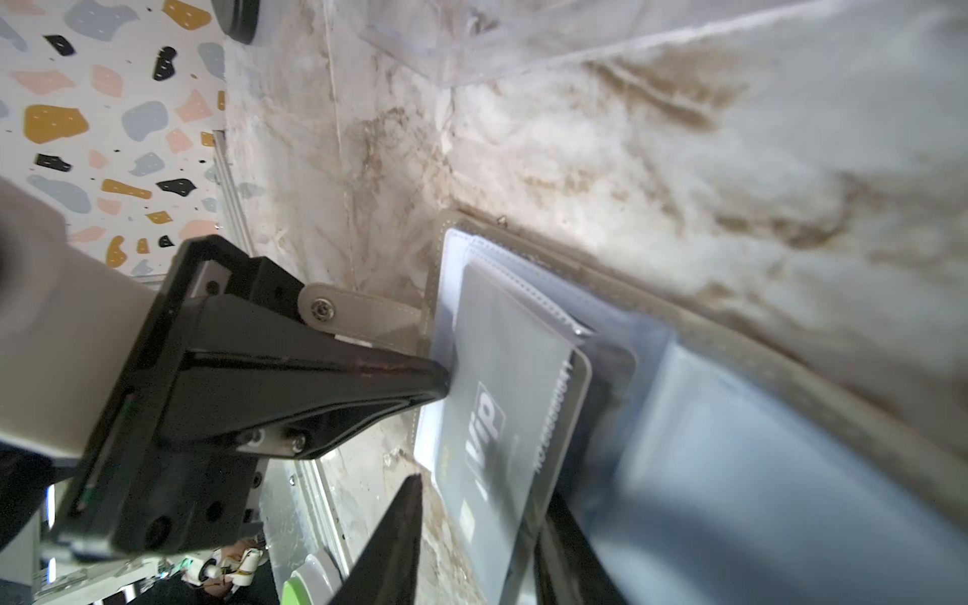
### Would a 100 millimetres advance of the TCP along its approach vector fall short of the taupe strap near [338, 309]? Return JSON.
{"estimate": false}

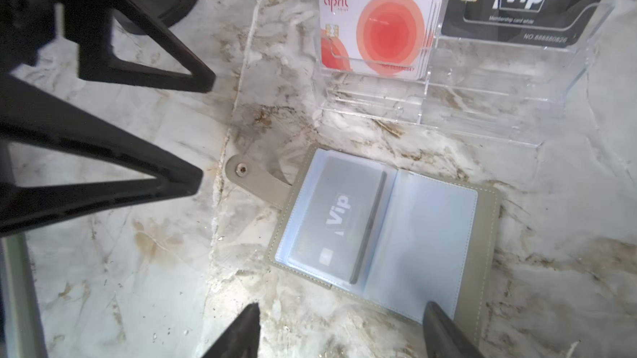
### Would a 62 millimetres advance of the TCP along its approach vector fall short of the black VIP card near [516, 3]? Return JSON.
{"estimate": true}

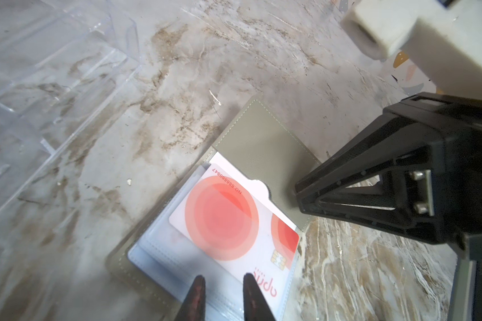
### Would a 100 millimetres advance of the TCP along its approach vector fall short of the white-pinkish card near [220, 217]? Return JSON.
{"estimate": false}

